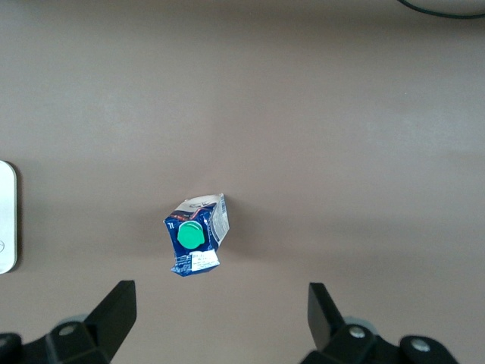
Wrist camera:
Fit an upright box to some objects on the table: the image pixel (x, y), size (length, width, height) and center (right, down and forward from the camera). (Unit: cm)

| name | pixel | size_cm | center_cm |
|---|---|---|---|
| blue milk carton | [197, 228] | [7.7, 6.2, 20.6] | [-5.8, 6.6, 45.2] |

